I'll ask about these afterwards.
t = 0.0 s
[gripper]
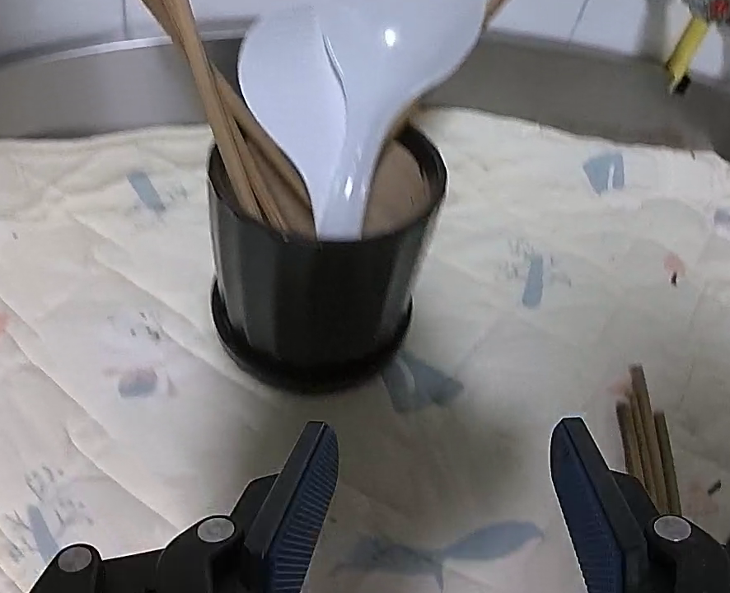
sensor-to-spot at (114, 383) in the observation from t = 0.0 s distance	24.5 centimeters
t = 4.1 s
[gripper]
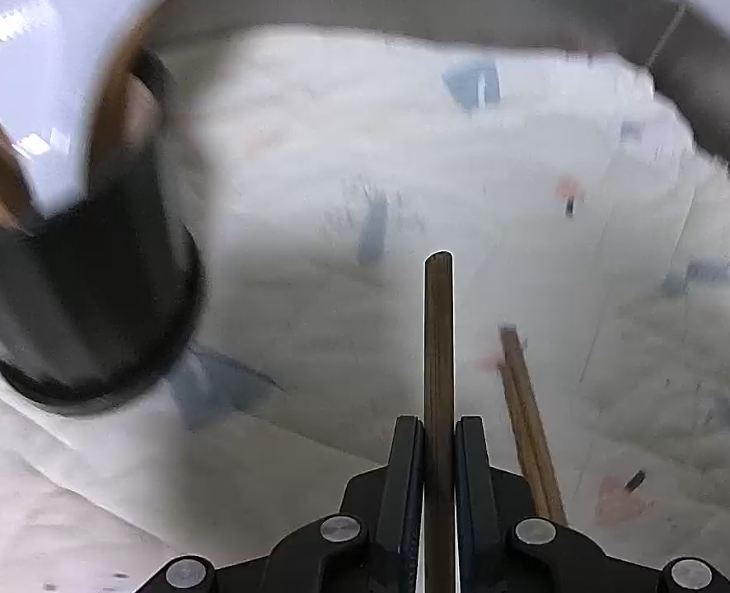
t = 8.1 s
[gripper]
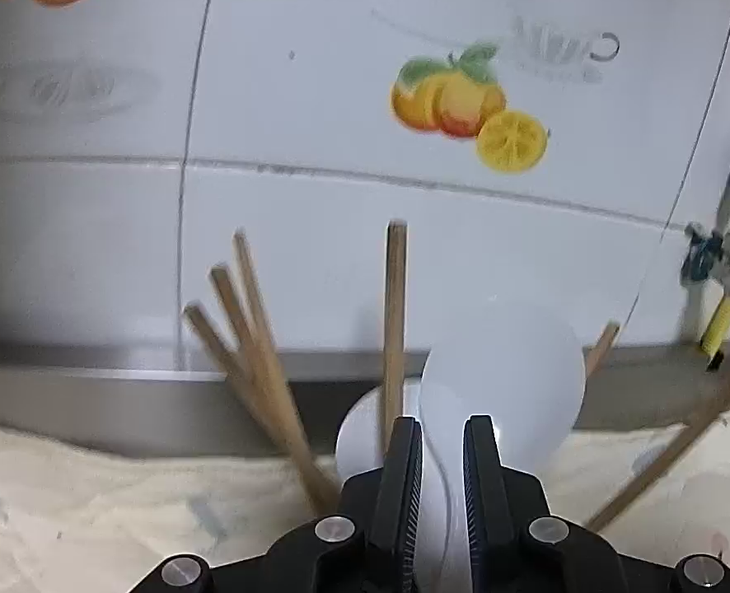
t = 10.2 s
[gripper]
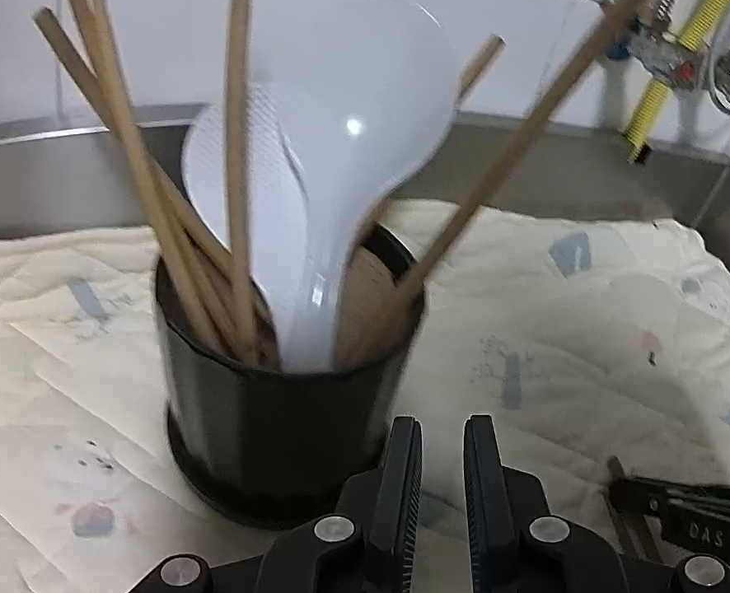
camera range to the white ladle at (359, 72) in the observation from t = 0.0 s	21.5 centimeters
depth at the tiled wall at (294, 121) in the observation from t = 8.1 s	23.9 centimeters
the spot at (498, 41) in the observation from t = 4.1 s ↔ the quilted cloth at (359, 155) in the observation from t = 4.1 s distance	16.1 centimeters
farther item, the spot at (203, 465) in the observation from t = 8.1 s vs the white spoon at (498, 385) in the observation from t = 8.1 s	The spot at (203, 465) in the observation from t = 8.1 s
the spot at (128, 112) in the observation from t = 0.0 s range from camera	28.5 centimeters
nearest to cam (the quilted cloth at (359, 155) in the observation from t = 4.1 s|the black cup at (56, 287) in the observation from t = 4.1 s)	The black cup
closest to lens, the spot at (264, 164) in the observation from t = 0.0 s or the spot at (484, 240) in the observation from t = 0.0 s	The spot at (264, 164) in the observation from t = 0.0 s
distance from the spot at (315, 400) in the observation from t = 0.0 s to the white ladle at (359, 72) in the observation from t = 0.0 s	16.2 centimeters
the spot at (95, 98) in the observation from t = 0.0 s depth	26.9 centimeters
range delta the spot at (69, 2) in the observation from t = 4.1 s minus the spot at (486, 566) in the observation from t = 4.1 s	6.1 centimeters
